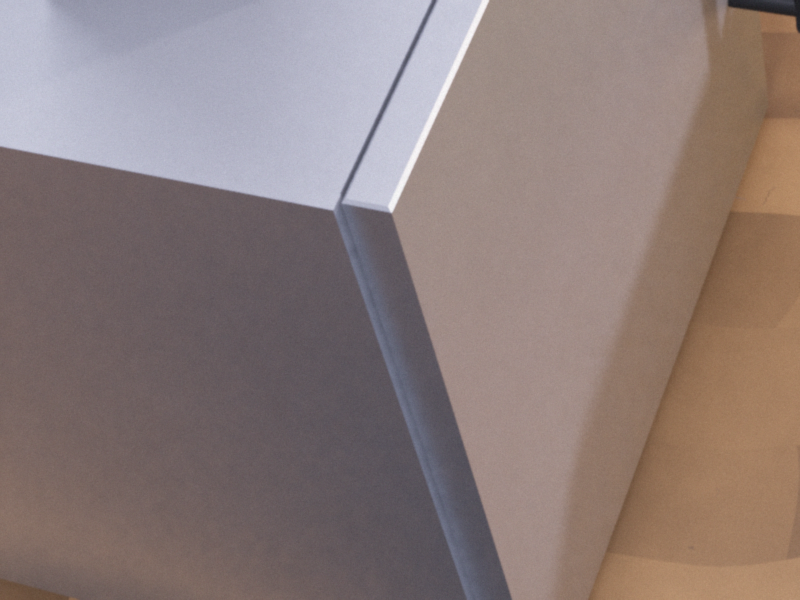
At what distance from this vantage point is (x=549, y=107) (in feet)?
2.29

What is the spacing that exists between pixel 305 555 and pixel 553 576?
0.09 meters

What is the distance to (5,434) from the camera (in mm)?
789

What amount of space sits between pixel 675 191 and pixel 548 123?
0.16m

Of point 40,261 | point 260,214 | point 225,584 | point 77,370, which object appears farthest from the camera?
point 225,584

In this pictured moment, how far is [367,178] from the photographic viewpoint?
1.976ft

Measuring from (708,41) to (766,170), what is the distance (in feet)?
0.36

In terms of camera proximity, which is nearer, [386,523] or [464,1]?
[464,1]

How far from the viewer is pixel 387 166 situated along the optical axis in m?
0.60

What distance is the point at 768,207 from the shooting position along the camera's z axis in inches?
36.93

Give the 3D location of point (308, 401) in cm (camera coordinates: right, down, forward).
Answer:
(-2.7, 3.0, 68.9)

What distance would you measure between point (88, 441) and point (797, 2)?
0.996 feet

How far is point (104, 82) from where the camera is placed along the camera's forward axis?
2.098 feet

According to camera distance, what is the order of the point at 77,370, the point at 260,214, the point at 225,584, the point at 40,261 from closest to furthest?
the point at 260,214
the point at 40,261
the point at 77,370
the point at 225,584

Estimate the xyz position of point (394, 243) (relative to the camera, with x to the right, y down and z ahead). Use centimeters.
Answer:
(-0.1, -1.5, 60.7)

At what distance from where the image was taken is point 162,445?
0.75 metres

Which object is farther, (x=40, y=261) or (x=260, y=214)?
(x=40, y=261)

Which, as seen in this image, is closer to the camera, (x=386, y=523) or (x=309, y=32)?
(x=309, y=32)

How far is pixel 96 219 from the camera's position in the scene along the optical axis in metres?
0.65

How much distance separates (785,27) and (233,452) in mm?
371

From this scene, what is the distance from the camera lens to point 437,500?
2.351 feet

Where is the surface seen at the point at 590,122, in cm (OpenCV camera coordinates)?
(6.0, -5.6, 73.9)

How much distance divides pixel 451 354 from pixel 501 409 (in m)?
0.06
